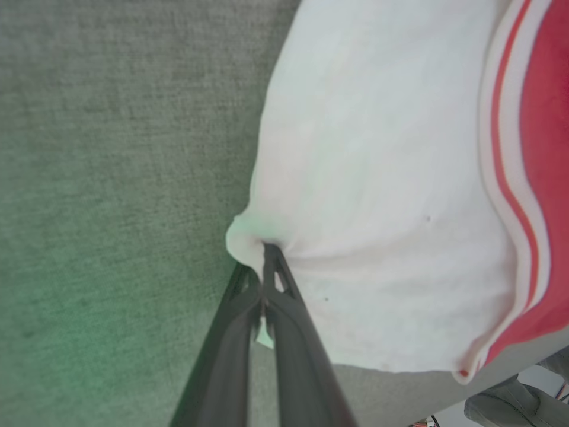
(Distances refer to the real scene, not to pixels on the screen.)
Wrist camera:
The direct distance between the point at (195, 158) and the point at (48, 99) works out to 34 millimeters.
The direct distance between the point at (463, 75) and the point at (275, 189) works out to 74 millimeters.
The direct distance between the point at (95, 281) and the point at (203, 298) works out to 30 millimeters.
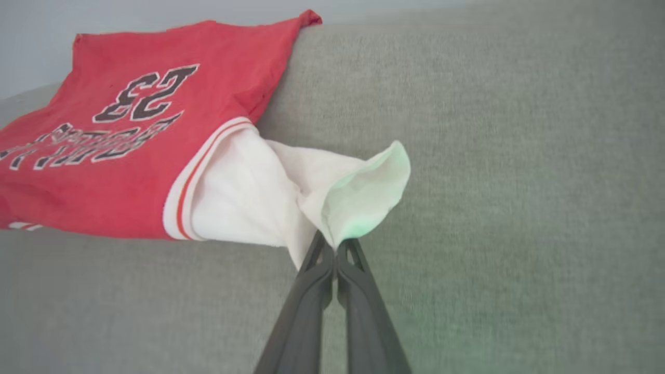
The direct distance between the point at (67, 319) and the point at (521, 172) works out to 336 millimeters.
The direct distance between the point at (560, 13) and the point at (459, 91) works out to 105 millimeters.
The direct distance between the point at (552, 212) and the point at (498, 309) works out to 61 millimeters.
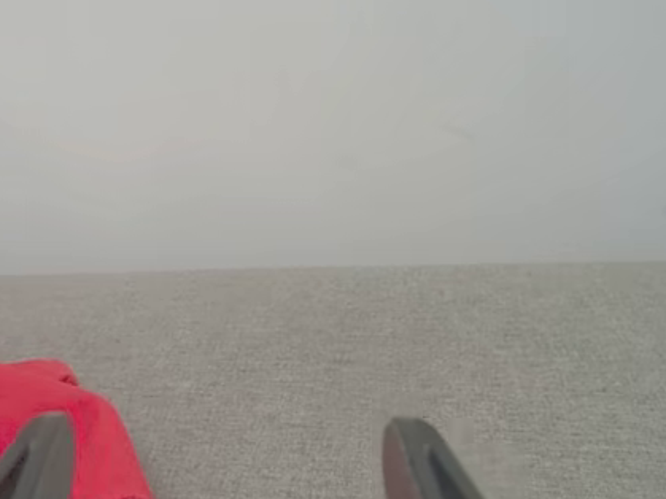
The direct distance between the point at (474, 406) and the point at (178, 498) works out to 117 millimeters.
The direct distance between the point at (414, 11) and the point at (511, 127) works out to 104 millimeters.
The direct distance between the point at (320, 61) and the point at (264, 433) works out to 321 millimeters.
